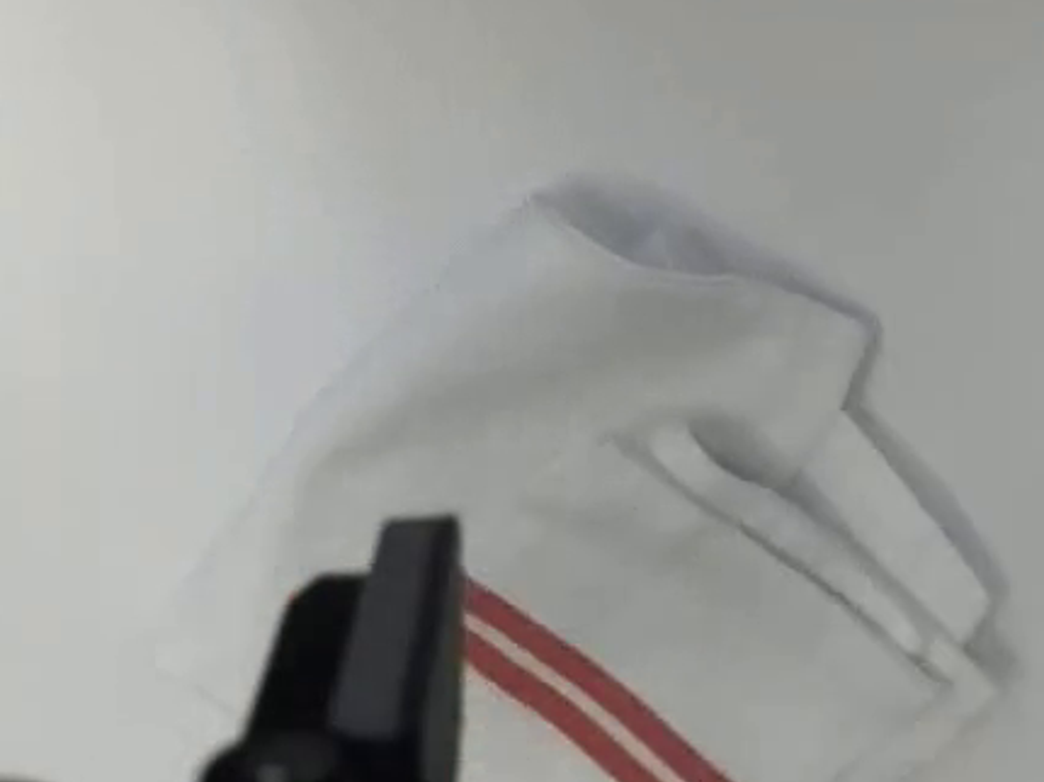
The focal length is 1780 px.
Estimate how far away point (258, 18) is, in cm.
49.3
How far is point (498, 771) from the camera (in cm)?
56.7
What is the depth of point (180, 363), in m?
0.537
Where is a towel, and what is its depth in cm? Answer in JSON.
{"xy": [729, 601], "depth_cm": 54.3}
